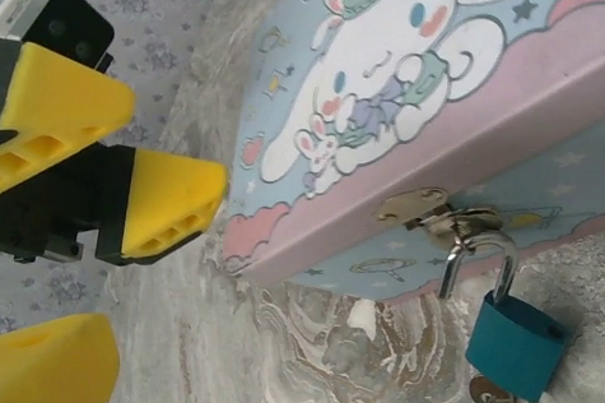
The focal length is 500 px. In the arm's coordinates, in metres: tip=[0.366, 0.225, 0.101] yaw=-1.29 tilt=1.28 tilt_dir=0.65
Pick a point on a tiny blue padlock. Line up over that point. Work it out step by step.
Tiny blue padlock: pixel (517, 344)
Going straight down, the gripper lands at: (600, 388)
Offset right in the picture ≈ -0.010 m
Offset up in the picture ≈ 0.011 m
Picture right, in the arm's axes = (cos(yaw), sin(yaw)) = (cos(-1.29), sin(-1.29)) = (0.277, -0.961)
Picture up, in the arm's axes = (-sin(yaw), cos(yaw)) = (0.961, 0.277)
Move = offset right × picture right + offset up × picture up = -0.010 × (0.277, -0.961) + 0.011 × (0.961, 0.277) = (0.008, 0.013) m
Target = tip + move = (0.366, 0.225) + (0.008, 0.013) = (0.374, 0.238) m
Distance to move = √(0.008² + 0.013²) = 0.015 m
Lined up to begin with (within 0.02 m)? 0.015 < 0.02, so yes
